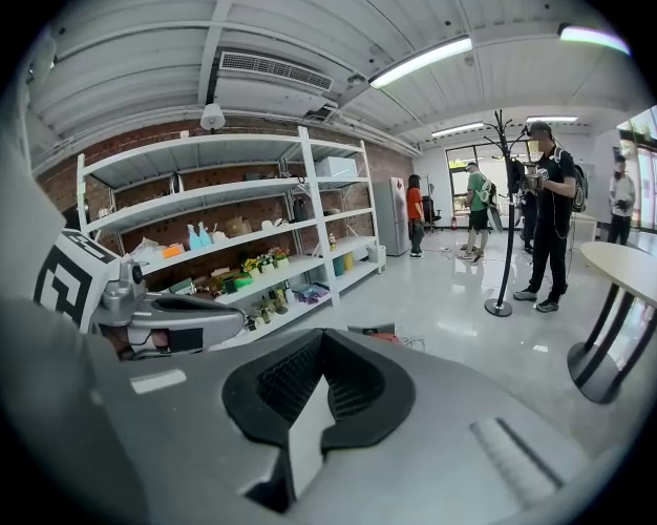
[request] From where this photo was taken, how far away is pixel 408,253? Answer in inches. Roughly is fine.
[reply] 114 inches
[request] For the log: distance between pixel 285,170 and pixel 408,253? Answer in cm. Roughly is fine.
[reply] 258 centimeters
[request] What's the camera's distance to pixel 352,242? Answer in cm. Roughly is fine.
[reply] 210 centimeters
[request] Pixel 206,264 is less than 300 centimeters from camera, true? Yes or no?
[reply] yes
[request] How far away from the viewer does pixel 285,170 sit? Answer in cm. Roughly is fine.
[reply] 174 centimeters
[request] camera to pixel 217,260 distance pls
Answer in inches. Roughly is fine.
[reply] 58 inches
